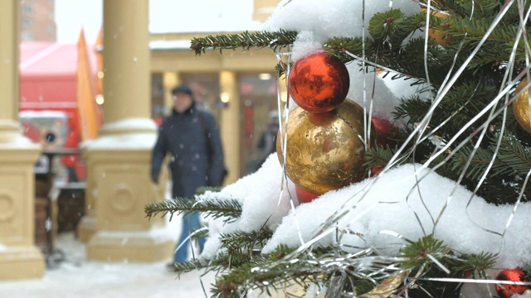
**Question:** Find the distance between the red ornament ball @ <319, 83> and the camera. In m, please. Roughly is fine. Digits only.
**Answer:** 1.6

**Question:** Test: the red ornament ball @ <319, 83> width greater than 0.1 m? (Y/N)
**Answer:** N

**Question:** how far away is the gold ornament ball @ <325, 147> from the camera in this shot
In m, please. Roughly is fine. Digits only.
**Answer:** 1.7

